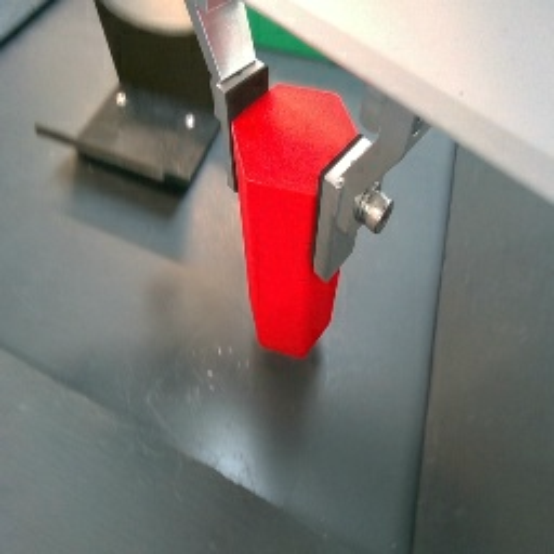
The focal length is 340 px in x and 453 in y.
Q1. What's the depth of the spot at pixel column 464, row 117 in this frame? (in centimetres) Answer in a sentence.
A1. The camera is 6.3 centimeters from the spot at pixel column 464, row 117.

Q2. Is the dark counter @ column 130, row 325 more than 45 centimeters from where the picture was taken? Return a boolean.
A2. false

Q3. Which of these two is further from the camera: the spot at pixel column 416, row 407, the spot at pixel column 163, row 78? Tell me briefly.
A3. Probably the spot at pixel column 163, row 78.

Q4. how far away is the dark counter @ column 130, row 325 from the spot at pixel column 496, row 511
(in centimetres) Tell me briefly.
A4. Around 22.1 centimeters, point to point.

